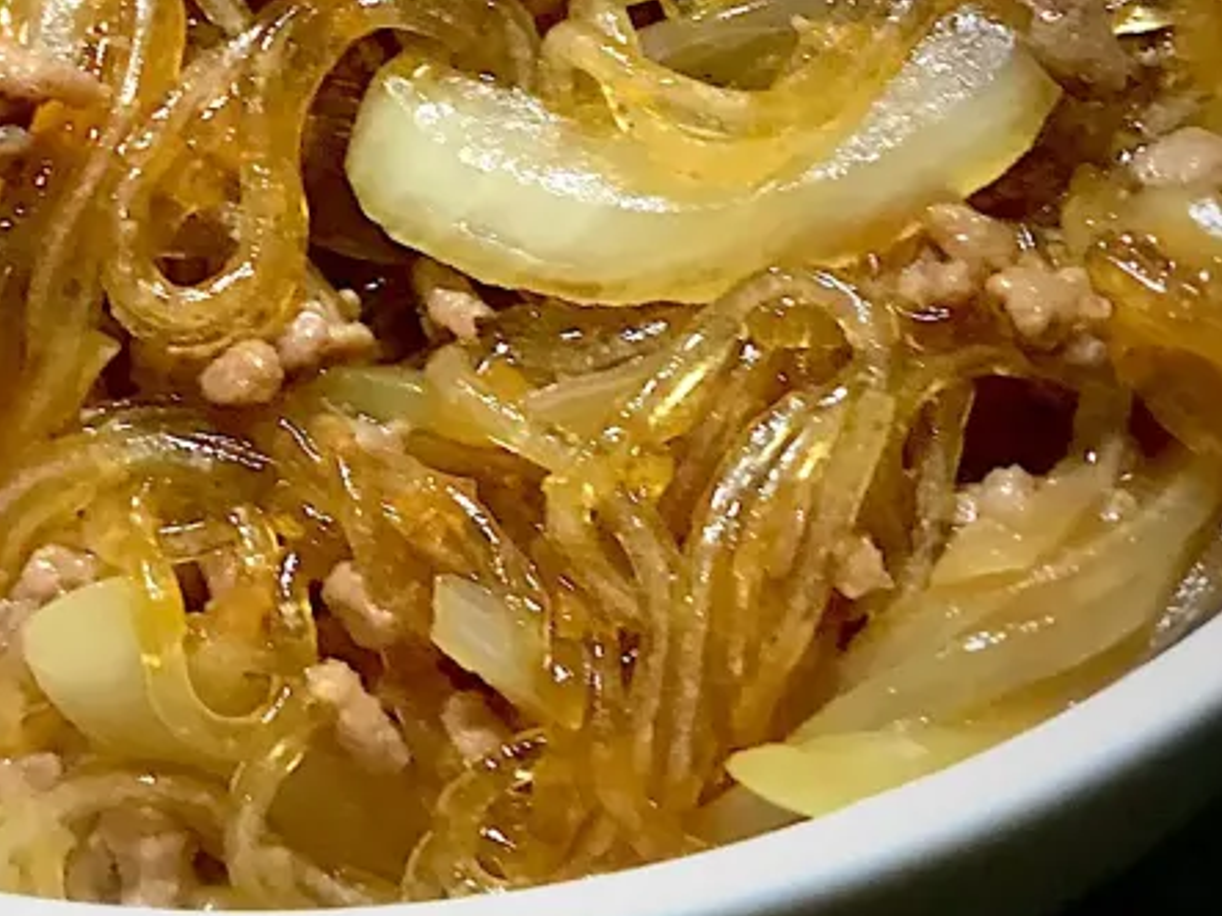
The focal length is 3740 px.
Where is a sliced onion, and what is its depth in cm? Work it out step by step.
Location: (652, 188)
Opposite edges: (365, 205), (1038, 133)
Apparent size = sqrt((1038 - 365)**2 + (205 - 133)**2) = 677 px
True size ~ 4.0 cm
Distance = focal length * true size / apparent size = 3740 * 4.0 / 677 = 22.1 cm
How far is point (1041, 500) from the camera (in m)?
0.22
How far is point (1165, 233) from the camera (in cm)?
21.8
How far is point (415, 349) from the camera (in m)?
0.23
